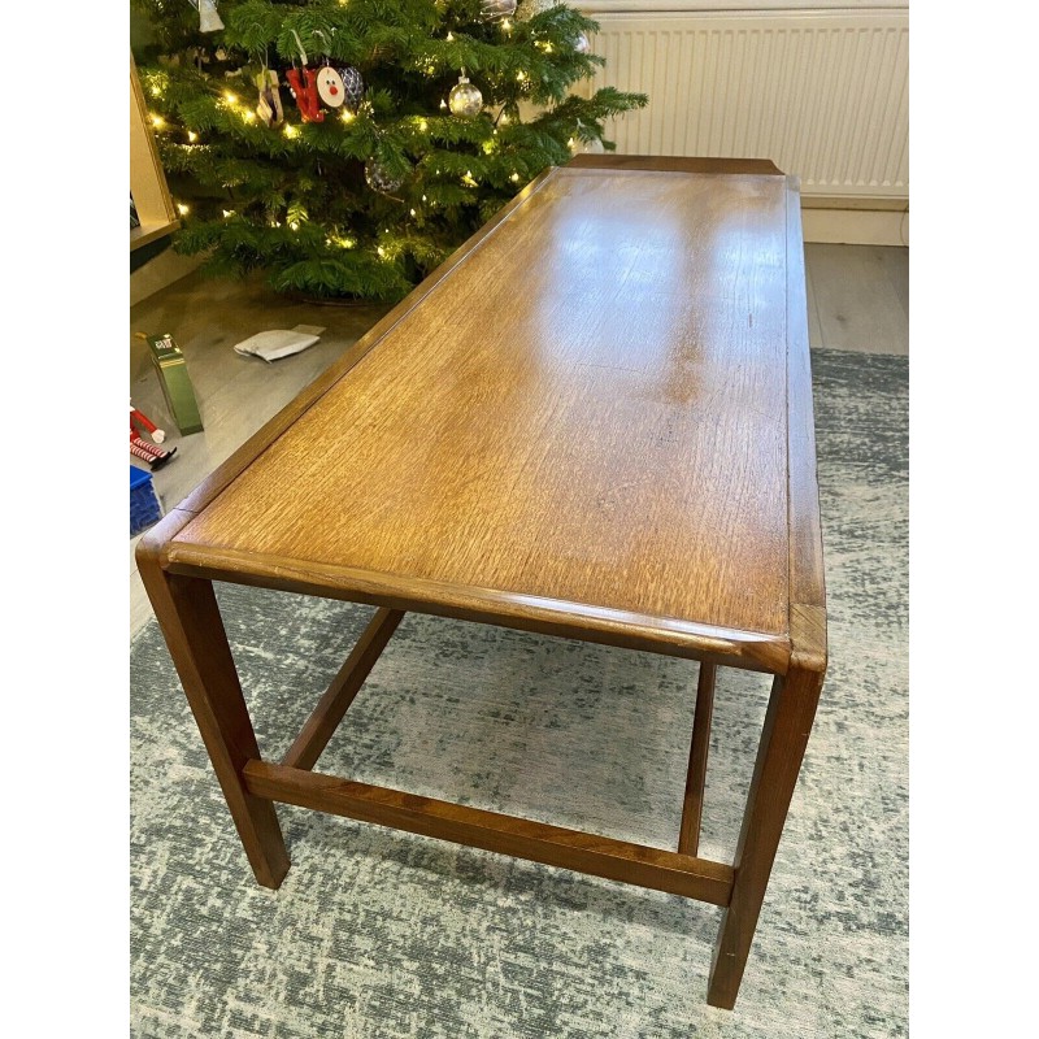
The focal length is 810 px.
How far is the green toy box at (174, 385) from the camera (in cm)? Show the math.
Edges: (161, 334), (193, 434)
Physical size ≈ 24.6 cm
Size in the image = √((193 − 161)² + (434 − 334)²) = 105 px
Depth = focal length × physical size / size in the image = 810 × 24.6 / 105 = 189.8 cm
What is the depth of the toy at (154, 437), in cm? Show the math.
Edges: (129, 409), (176, 452)
Physical size ≈ 14.2 cm
Size in the image = √((176 − 129)² + (452 − 409)²) = 64 px
Depth = focal length × physical size / size in the image = 810 × 14.2 / 64 = 179.7 cm
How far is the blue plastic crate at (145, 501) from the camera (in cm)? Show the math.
Edges: (132, 464), (131, 538)
Physical size ≈ 14.8 cm
Size in the image = √((132 − 131)² + (538 − 464)²) = 74 px
Depth = focal length × physical size / size in the image = 810 × 14.8 / 74 = 162.0 cm
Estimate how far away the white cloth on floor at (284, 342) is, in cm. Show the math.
Edges: (234, 350), (320, 338)
Physical size ≈ 25.2 cm
Size in the image = √((320 − 234)² + (350 − 338)²) = 87 px
Depth = focal length × physical size / size in the image = 810 × 25.2 / 87 = 234.6 cm
